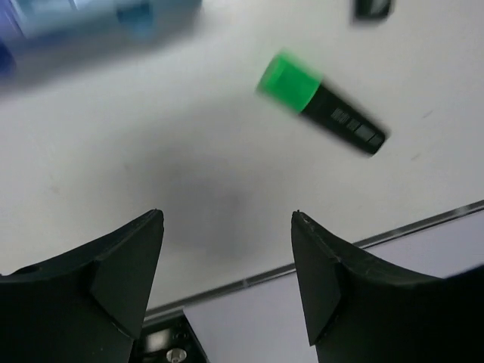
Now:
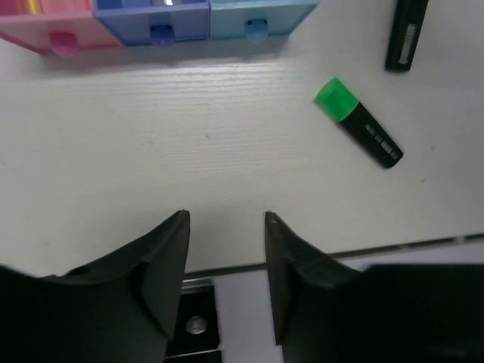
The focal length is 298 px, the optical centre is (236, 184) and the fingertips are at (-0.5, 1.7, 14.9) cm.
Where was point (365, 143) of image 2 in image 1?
[337, 131]
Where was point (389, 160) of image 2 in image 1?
[370, 147]
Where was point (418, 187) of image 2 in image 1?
[410, 167]
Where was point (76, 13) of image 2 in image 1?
out of view
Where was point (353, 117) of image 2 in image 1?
[315, 105]
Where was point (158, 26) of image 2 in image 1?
out of view
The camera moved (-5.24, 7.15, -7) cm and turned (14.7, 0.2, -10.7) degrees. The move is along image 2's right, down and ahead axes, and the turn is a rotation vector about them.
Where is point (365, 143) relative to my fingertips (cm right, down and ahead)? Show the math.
Match in image 1: (337, 131)
Lens distortion: small
Without the rotation = (337, 131) rotated by (-14.7, -0.2, 10.7) degrees = (336, 227)
Disparity in y = 227 − 143 = 84 px
Pixels from centre = 227 − 184 = 43 px
Depth = (focal length × move down − pixels from centre × move ahead) / disparity = (298 × 7.15 − 43 × (-7)) / 84 = (2130.7 − (-301)) / 84 = 2431.7 / 84 = 28.9 cm
Right of the camera = (x − centre x) × depth / focal length = (365 − 236) × 28.9 / 298 = 12.5 cm
Down from the camera = (y − centre y) × depth / focal length = (143 − 184) × 28.9 / 298 = -4.0 cm
Offset = (right, down, depth) − fingertips = (12.5, -4.0, 28.9) − (-0.5, 1.7, 14.9) = (13.0, -5.7, 14.0) cm
Is that point where the fingertips would close? no
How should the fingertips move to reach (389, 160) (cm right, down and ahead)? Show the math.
Match in image 1: (370, 147)
Lens distortion: small
Without the rotation = (370, 147) rotated by (-14.7, -0.2, 10.7) degrees = (368, 249)
Disparity in y = 249 − 160 = 89 px
Pixels from centre = 249 − 184 = 65 px
Depth = (focal length × move down − pixels from centre × move ahead) / disparity = (298 × 7.15 − 65 × (-7)) / 89 = (2130.7 − (-455)) / 89 = 2585.7 / 89 = 29.1 cm
Right of the camera ≈ 15.2 cm
Down from the camera ≈ -2.3 cm
Offset = (right, down, depth) − fingertips = (15.2, -2.3, 29.1) − (-0.5, 1.7, 14.9) = (15.7, -4.0, 14.2) cm
Is that point where the fingertips would close? no
